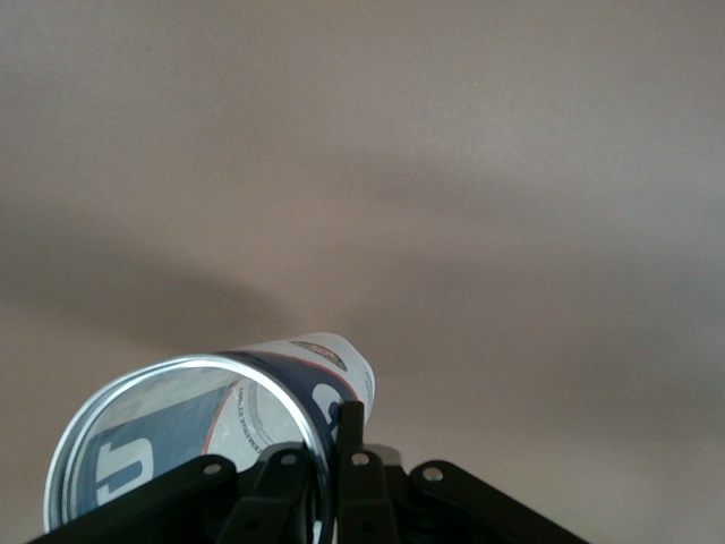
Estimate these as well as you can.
- Does point (620, 202) fall at a range of less than 18 cm from the camera? Answer yes or no.
= no
- Please tell me the depth of point (528, 436) as seen from the camera. Measure in centimeters. Just the number.
= 53.4
- How far is point (528, 436) from point (26, 287)? Measure in centimeters. Just the number.
= 53.4
- distance point (70, 124) and point (177, 69)
Measure in centimeters. Just the number.
= 8.2
- Can you see whether point (370, 502) or point (26, 287) is farther from the camera?
= point (26, 287)
- I'm checking: point (177, 69) further than 13 cm from the camera? Answer yes or no.
= yes
- Depth of point (222, 184) from the viewer? Measure in centimeters. Just the number.
= 33.9
